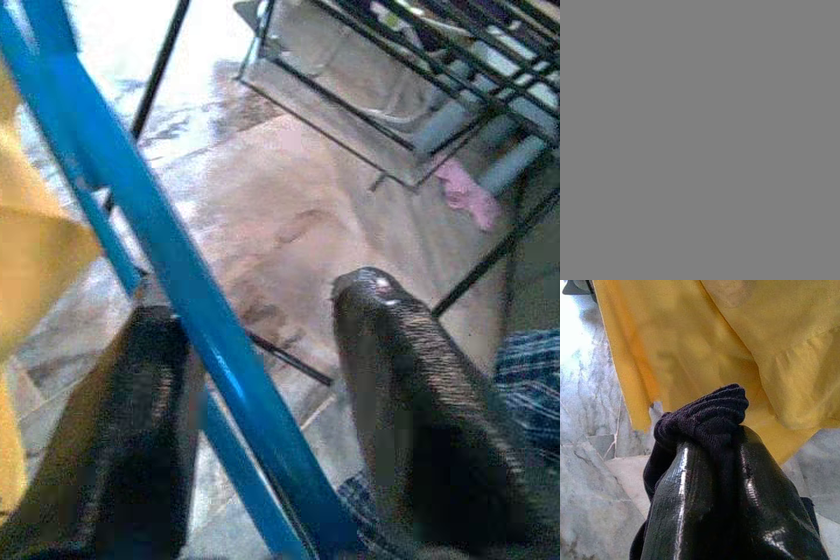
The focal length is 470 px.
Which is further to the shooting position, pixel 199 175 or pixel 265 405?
pixel 199 175

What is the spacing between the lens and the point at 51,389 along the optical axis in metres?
0.740

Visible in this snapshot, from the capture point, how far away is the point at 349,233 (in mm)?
1096

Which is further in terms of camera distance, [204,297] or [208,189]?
[208,189]

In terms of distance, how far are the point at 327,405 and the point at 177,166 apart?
0.580 metres

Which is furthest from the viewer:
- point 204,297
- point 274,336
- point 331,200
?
point 331,200

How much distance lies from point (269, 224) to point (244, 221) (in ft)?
0.181

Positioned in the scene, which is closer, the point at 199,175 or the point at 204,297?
the point at 204,297

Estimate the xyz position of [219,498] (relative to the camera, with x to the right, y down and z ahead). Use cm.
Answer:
(-9.7, 35.3, 76.1)

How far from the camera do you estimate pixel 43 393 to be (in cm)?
73.4

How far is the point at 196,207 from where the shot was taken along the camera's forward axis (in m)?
0.975

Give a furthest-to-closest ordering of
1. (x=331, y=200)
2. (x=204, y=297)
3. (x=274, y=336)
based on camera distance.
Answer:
(x=331, y=200) → (x=274, y=336) → (x=204, y=297)

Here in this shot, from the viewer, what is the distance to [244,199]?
1.029m

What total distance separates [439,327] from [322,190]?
1073 millimetres

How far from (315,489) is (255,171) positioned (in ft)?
3.400

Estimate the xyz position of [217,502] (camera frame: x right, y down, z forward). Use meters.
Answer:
(-0.101, 0.358, 0.758)

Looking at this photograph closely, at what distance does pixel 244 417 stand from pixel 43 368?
0.779 meters

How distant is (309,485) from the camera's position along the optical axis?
0.257 ft

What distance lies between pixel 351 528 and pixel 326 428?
83.9 cm

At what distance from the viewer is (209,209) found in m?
0.985

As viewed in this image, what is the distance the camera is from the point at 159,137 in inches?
39.97

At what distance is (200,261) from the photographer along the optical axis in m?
0.081

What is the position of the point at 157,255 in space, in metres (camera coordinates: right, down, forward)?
(-0.021, -0.004, 0.079)
